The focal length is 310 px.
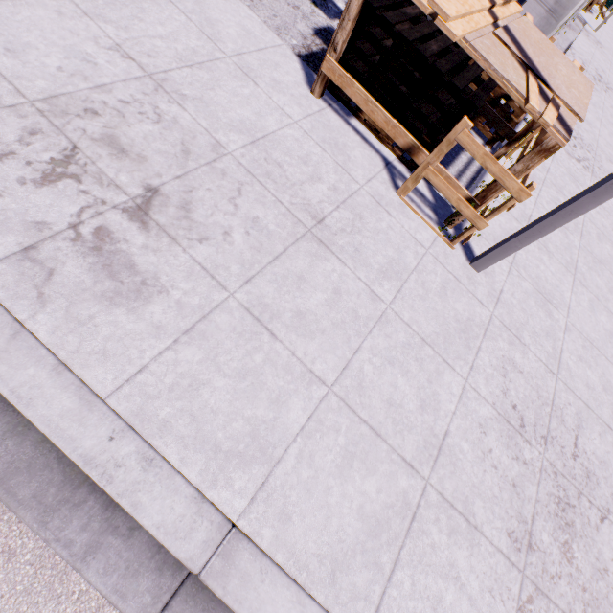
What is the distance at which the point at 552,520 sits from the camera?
3229 mm

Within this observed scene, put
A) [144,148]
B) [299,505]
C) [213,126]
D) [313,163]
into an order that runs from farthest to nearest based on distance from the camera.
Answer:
[313,163], [213,126], [144,148], [299,505]

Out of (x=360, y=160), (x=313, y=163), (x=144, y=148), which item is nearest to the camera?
(x=144, y=148)

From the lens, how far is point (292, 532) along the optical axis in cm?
225

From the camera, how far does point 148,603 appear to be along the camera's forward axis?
196cm

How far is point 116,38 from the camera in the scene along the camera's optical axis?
3469 mm

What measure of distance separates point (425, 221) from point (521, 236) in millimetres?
1180

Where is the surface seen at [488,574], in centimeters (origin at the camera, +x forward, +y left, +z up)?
(272, -162, -238)

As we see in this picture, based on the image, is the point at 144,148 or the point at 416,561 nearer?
the point at 416,561

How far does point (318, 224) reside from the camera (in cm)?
357

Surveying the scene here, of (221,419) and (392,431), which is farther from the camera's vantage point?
(392,431)

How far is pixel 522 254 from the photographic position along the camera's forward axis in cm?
517

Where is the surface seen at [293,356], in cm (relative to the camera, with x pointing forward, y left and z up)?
(280, 12, -46)

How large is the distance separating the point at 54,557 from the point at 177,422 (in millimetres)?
1020

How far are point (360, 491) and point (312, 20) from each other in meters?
7.68

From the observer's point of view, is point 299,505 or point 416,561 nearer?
point 299,505

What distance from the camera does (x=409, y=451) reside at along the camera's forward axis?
2.89m

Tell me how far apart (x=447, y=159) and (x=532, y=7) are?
4.97 m

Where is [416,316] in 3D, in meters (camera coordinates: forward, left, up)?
(3.62, -1.29, -0.12)

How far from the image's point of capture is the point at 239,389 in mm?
2502

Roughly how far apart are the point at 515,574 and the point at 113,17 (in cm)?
722

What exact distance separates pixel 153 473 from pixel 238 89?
435 centimetres

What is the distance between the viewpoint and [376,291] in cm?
352
